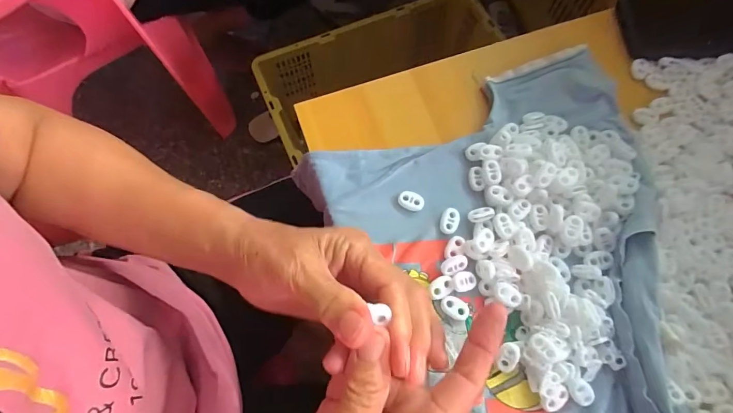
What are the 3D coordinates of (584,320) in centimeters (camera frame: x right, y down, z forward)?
(16.3, 8.5, 29.4)

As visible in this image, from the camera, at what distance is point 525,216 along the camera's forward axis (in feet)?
1.082

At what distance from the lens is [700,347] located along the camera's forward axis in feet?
0.945

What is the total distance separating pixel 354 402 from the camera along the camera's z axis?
0.196 meters

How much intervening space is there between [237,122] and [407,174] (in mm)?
754

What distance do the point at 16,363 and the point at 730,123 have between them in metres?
0.541

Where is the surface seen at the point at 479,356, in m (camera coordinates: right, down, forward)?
(0.064, 0.085, 0.222)

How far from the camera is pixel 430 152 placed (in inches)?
14.06

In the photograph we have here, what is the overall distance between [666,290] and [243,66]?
1.068 m

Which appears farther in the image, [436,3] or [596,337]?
[436,3]

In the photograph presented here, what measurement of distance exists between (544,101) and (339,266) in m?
0.267

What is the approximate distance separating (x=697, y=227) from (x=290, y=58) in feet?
2.269

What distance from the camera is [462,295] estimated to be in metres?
0.315

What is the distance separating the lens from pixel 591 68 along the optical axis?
1.241ft

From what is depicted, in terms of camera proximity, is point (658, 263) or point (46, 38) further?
point (46, 38)

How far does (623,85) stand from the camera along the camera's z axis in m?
0.376

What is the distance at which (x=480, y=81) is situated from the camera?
385 mm

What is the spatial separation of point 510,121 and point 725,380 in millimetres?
253

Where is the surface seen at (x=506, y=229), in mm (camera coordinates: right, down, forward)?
(115, 19, 323)

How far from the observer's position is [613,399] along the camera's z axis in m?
0.288

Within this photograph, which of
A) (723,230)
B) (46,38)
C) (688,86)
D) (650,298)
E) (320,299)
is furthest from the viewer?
(46,38)

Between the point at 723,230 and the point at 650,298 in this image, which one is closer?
the point at 650,298

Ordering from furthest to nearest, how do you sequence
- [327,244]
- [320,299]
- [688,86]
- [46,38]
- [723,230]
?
[46,38] → [688,86] → [723,230] → [327,244] → [320,299]
